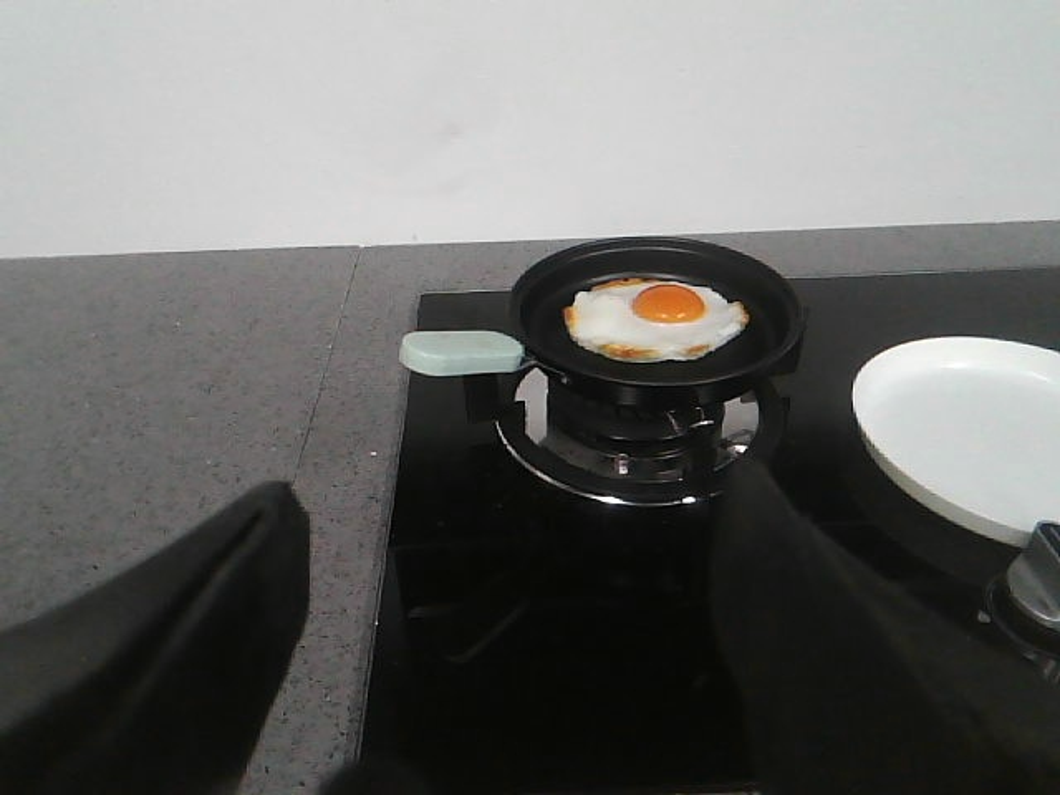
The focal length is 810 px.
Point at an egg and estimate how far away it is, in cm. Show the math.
Location: (626, 318)
Opposite edges: (565, 320), (747, 320)
Apparent size = 747 - 565 = 182 px
Actual size ≈ 10.6 cm
Distance = focal length * actual size / apparent size = 810 * 10.6 / 182 = 47.2 cm
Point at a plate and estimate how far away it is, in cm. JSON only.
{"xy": [958, 413], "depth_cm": 50.9}
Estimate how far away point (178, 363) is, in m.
0.589
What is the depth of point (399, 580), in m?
0.412
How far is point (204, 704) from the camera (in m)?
0.082
